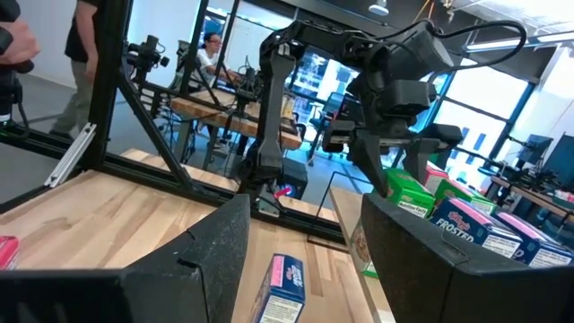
Input: Does the gripper overshoot the green box at pixel (451, 189) with its fingertips when it advances 700 mm in its pointing direction? Return a boolean.
Output: True
Input: With fingertips that can travel 210 mm in a straight line, would the gripper fail to reach the blue cereal box at pixel (457, 218)? Return a boolean.
Output: True
Input: Is the gripper to the right or left of the green box at pixel (451, 189) in the image?
Output: Left.
